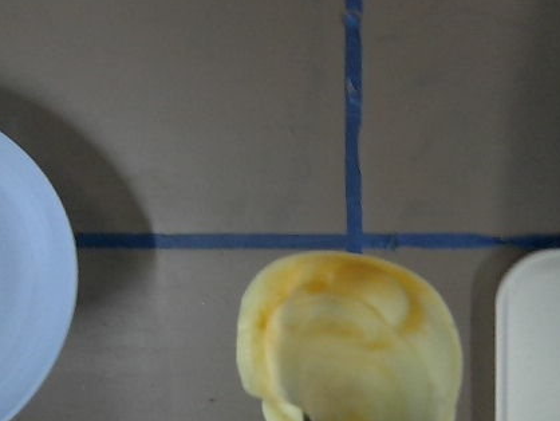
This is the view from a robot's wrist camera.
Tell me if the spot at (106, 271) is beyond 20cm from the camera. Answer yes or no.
Yes.

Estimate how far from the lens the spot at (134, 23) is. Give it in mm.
366

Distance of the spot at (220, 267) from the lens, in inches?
15.5

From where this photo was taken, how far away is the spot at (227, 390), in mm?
412

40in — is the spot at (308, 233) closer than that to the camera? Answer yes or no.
Yes.

